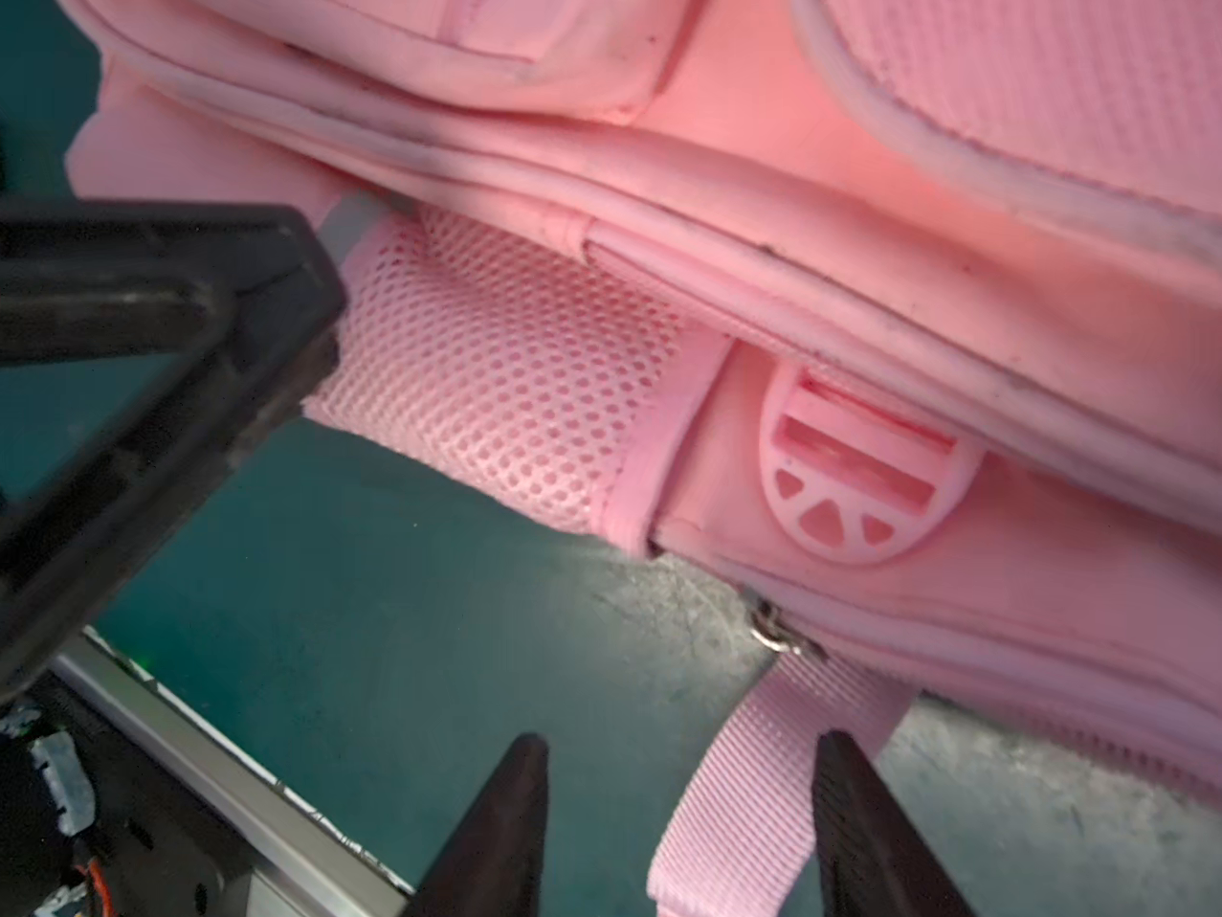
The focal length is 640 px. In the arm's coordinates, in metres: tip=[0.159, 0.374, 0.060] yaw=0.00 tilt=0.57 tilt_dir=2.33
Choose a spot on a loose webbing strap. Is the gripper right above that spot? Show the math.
Loose webbing strap: pixel (754, 827)
Spot straight below the gripper: (761, 701)
Offset right in the image ≈ 0.001 m
Offset up in the image ≈ -0.019 m
Image right, in the arm's axes = (cos(yaw), sin(yaw)) = (cos(0.00), sin(0.00)) = (1.000, 0.000)
Image up, in the arm's axes = (-sin(yaw), cos(yaw)) = (0.000, 1.000)
Move = offset right · image right + offset up · image up = 0.001 · (1.000, 0.000) + (-0.019) · (0.000, 1.000) = (0.001, -0.019) m
New position = tip + move = (0.159, 0.374) + (0.001, -0.019) = (0.160, 0.355) m
Length of the move = √(0.001² + (-0.019)²) = 0.019 m
Lined up (within 0.02 m)? 0.019 < 0.02, so yes
